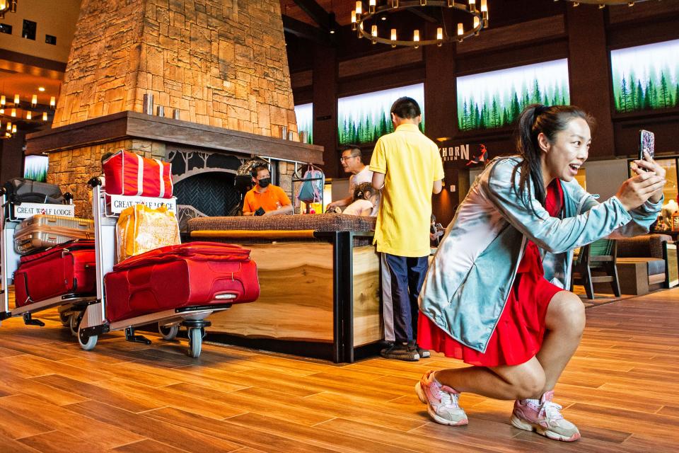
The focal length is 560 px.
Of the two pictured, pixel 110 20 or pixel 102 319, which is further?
pixel 110 20

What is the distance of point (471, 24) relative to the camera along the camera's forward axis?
11.9 metres

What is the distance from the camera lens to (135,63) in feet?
20.8

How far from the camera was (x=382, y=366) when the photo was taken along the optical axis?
2822 mm

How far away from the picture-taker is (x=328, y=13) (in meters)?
12.7

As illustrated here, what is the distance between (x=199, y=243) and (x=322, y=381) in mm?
930

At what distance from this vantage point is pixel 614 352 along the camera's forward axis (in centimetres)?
317

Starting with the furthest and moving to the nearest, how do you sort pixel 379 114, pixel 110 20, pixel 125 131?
1. pixel 379 114
2. pixel 110 20
3. pixel 125 131

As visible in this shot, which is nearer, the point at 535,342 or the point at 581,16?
the point at 535,342

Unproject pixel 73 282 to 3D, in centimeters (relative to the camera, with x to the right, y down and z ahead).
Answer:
(-156, 33, 330)

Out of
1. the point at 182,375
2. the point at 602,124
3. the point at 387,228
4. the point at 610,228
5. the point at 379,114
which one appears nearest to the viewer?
the point at 610,228

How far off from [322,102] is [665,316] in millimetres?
9859

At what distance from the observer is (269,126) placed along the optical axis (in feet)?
25.7

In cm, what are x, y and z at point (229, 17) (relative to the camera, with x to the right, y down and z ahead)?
(-148, -281, 754)

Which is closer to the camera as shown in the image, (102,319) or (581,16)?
(102,319)

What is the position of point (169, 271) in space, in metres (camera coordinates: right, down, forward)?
(-0.83, 0.22, 2.73)

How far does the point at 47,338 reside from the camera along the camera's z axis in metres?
3.67

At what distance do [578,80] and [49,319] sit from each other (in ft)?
30.8

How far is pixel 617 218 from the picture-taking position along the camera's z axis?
150cm

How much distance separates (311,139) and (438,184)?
10.6 meters

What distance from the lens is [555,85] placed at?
1058 cm

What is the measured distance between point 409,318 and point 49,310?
3966 millimetres

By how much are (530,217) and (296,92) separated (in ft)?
42.0
